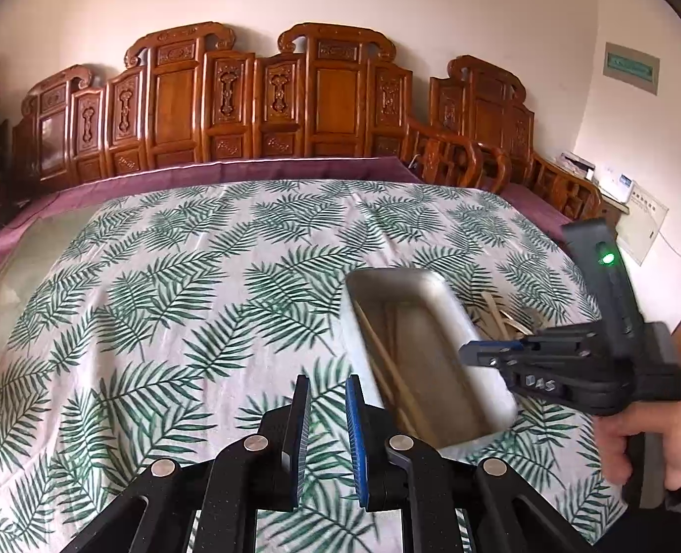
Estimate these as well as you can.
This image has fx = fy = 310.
Q1. How much distance separates the camera from the spot at [255, 319]?
A1. The spot at [255, 319] appears at a camera distance of 13.1 in.

Q2. Tell me which of the spot at [395, 465] and the spot at [454, 188] sits nearer to the lens.
A2. Of the spot at [395, 465] and the spot at [454, 188], the one in front from the camera's view is the spot at [395, 465].

Q3. Which has the larger depth value, the spot at [196, 416] or the spot at [424, 291]?
A3. Between the spot at [196, 416] and the spot at [424, 291], the more distant from the lens is the spot at [424, 291].

